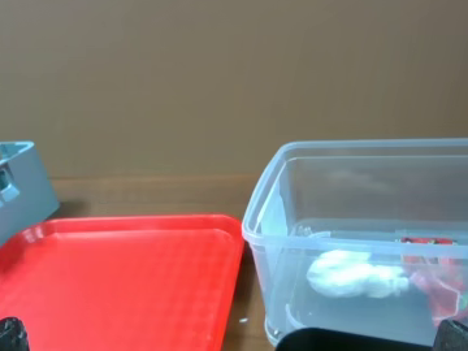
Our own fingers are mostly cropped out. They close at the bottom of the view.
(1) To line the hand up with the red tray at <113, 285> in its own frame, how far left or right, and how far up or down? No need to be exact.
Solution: left: 12 cm, down: 20 cm
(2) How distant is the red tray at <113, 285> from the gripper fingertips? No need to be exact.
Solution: 35 cm
